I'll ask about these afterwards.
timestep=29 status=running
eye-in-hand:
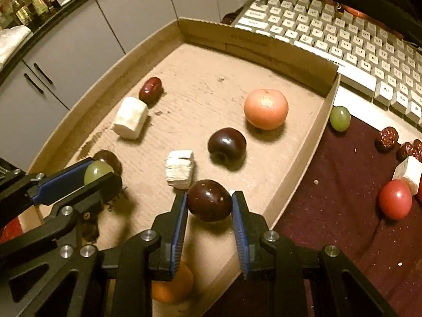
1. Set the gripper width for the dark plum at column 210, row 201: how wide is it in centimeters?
2.7
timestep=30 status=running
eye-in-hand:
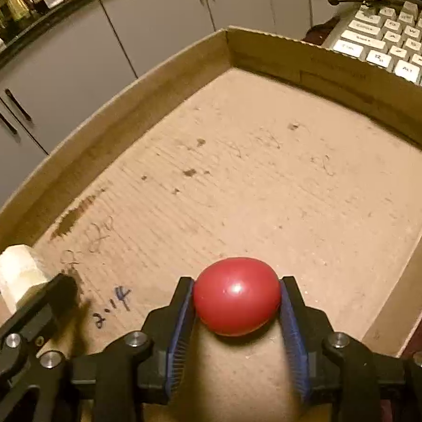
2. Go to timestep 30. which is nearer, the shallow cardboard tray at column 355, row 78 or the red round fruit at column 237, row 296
red round fruit
